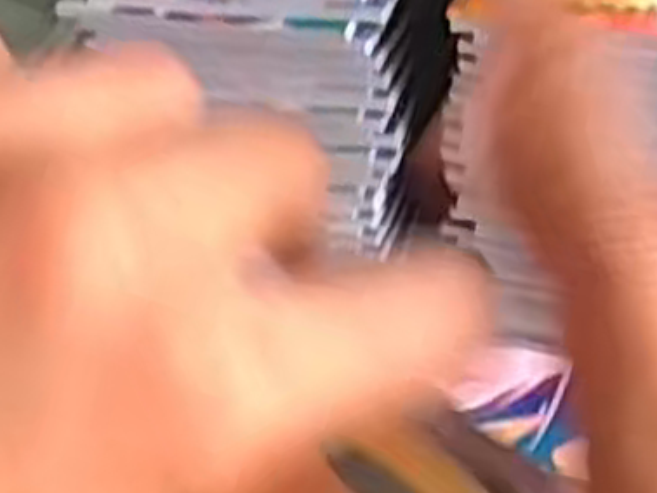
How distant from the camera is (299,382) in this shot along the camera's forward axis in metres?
0.15

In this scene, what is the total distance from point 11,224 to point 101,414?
22 millimetres

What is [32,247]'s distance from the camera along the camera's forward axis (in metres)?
0.14

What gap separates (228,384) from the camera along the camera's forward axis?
0.14 metres

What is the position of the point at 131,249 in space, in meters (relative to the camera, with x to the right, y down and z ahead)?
(-0.021, 0.000, 0.144)

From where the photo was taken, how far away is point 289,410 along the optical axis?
147mm

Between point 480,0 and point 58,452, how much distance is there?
0.52 metres

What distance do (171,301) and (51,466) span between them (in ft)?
0.07

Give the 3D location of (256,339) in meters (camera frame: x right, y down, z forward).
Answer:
(-0.008, 0.010, 0.148)

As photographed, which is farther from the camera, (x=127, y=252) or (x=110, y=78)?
(x=110, y=78)

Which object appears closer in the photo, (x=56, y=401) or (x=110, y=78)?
(x=56, y=401)

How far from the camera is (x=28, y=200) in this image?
13.9 centimetres

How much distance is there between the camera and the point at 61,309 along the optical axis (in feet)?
0.45

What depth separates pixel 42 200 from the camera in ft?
0.46

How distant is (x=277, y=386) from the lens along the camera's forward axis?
0.15m

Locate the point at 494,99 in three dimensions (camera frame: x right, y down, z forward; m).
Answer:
(0.080, -0.070, 0.640)

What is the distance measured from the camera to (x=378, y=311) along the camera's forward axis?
0.16m

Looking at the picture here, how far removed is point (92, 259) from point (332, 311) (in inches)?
1.18
